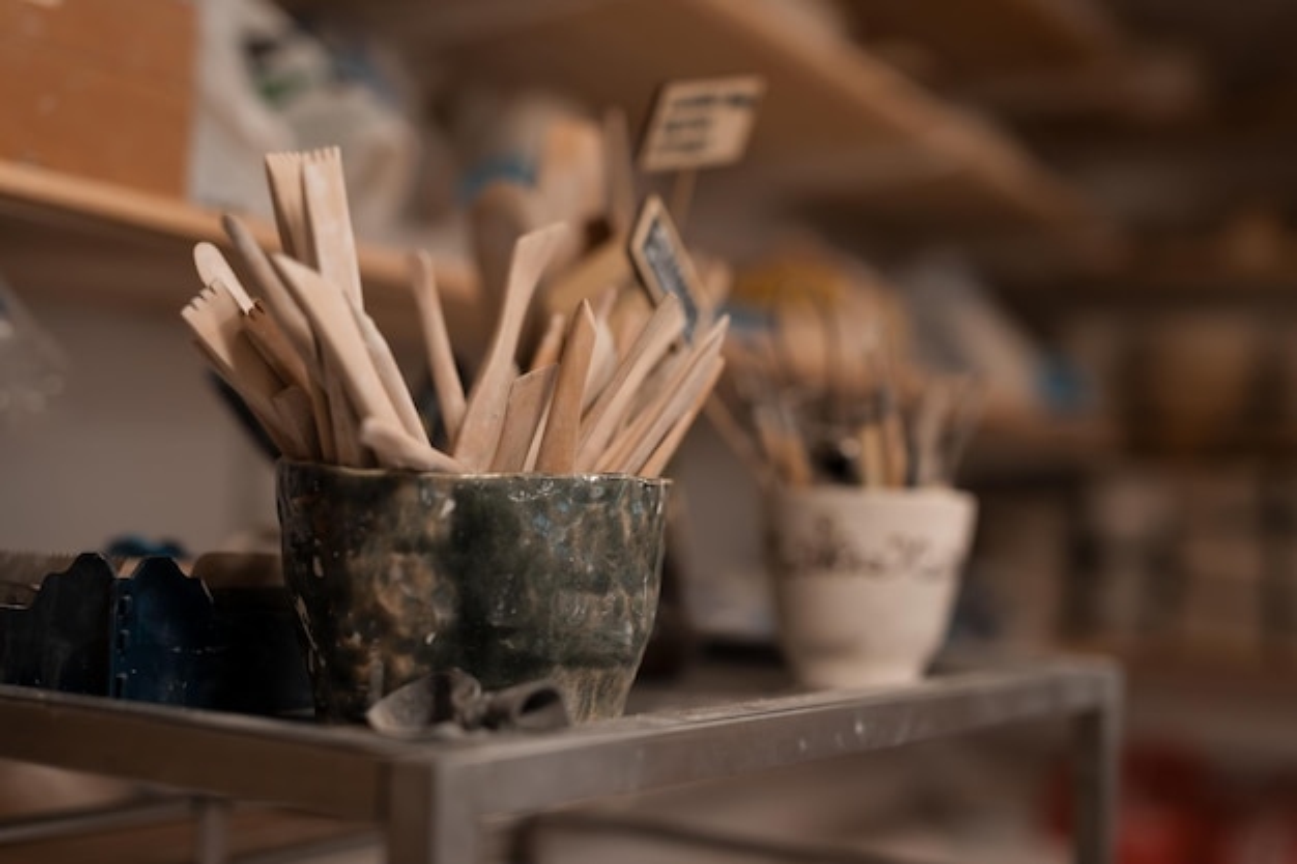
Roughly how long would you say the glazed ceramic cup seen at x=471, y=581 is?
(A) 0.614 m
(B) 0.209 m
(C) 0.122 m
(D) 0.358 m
C

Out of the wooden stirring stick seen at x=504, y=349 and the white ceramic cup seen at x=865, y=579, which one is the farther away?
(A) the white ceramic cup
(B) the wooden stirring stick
A

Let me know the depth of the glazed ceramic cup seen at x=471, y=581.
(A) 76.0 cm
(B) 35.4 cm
A

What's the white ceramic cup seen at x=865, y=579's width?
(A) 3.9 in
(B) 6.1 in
A

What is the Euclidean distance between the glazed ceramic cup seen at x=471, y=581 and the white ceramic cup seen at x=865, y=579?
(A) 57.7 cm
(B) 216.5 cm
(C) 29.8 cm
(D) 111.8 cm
C

